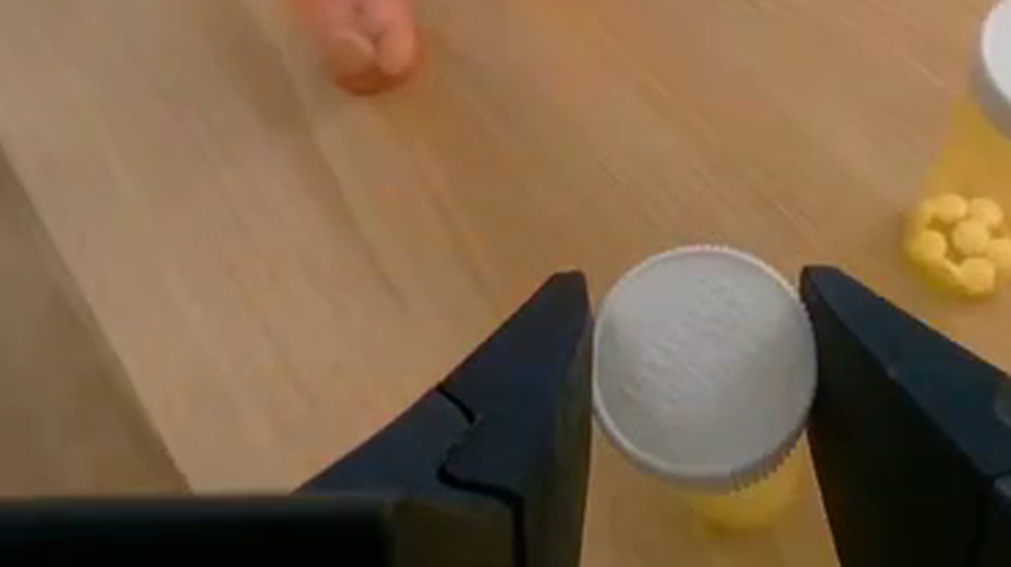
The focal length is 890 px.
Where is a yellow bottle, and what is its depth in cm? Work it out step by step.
Location: (701, 381)
Edges: (687, 499), (719, 245)
Span in the image = √((719 − 687)² + (499 − 245)²) = 256 px
True span ≈ 2.8 cm
Depth = focal length × true span / span in the image = 890 × 2.8 / 256 = 9.7 cm
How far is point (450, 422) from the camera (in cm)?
6.8
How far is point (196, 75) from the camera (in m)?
0.206
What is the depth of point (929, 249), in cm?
16.6
